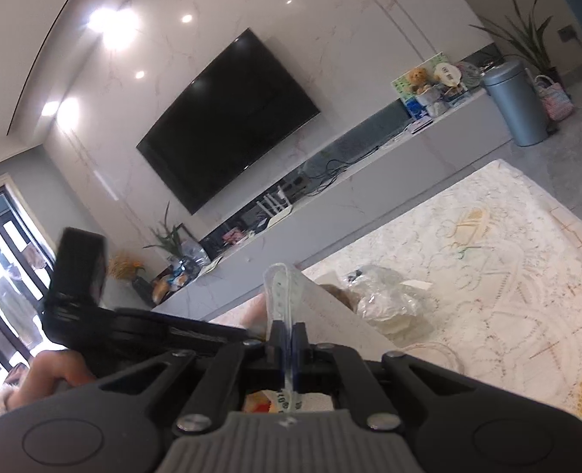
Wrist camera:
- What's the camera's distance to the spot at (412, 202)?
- 1.74 m.
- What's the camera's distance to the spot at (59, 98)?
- 2.26 m.
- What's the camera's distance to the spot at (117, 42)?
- 1.95 m.
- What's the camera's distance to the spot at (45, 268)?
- 2.61 m.
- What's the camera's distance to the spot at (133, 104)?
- 2.18 m.
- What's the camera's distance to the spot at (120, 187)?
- 2.57 m.
